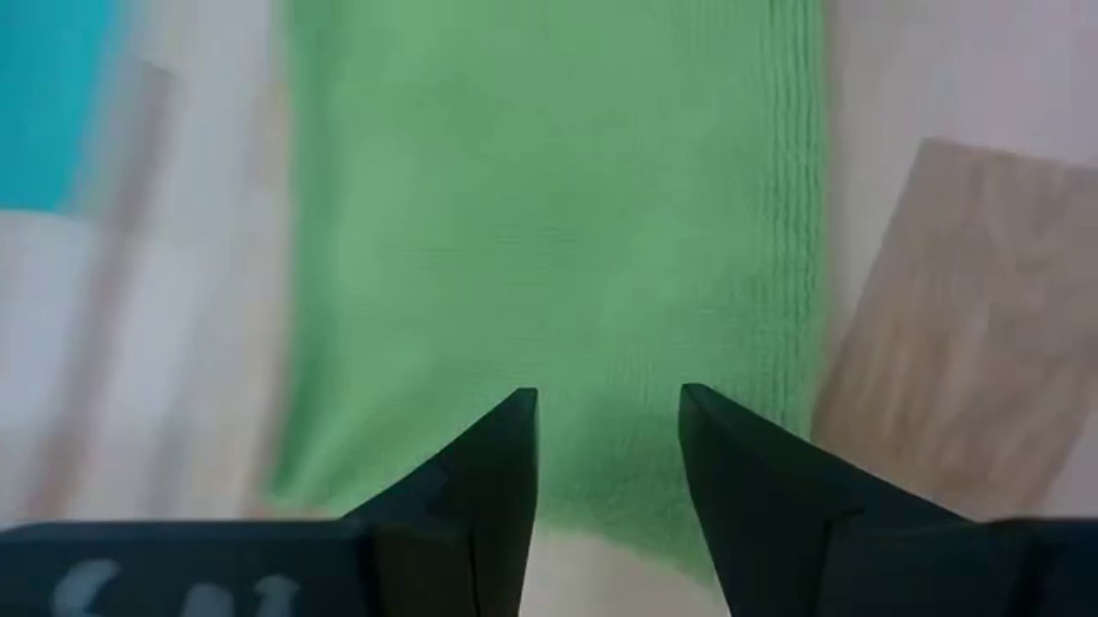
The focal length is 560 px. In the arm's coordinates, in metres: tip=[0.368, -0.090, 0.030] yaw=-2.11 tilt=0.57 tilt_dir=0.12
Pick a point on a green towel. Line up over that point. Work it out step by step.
Green towel: at (549, 204)
Where the gripper would land: (644, 401)
Gap right in the image: about -0.025 m
Gap up in the image: about 0.054 m
Image right, in the arm's axes = (cos(yaw), sin(yaw)) = (cos(-2.11), sin(-2.11)) = (-0.513, -0.858)
Image up, in the arm's axes = (-sin(yaw), cos(yaw)) = (0.858, -0.513)
Move = gap right * image right + gap up * image up = -0.025 * (-0.513, -0.858) + 0.054 * (0.858, -0.513) = (0.059, -0.006) m
New position = tip + move = (0.368, -0.090) + (0.059, -0.006) = (0.427, -0.096) m
Distance to move = sqrt(0.059^2 + (-0.006)^2) = 0.059 m
Lined up before the move (within 0.02 m)? 0.059 >= 0.02, so no
